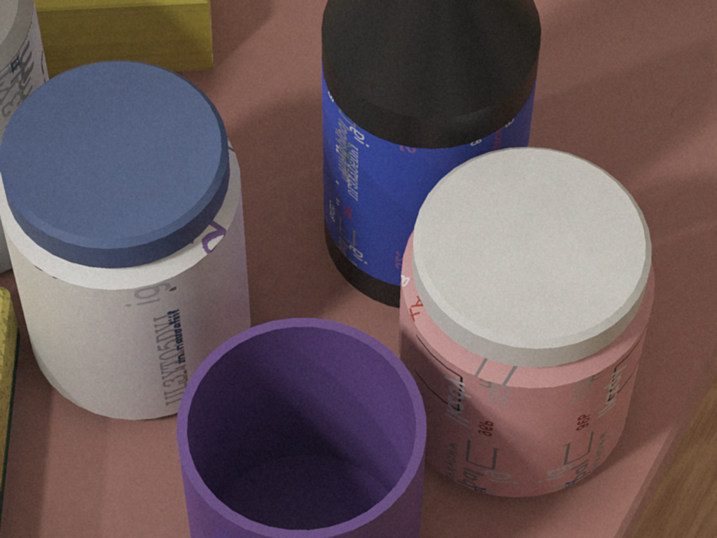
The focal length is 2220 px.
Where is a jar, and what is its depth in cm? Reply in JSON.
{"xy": [124, 234], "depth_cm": 64.3}
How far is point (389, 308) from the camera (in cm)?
75.6
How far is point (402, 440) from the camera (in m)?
0.67
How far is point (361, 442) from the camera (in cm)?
70.3
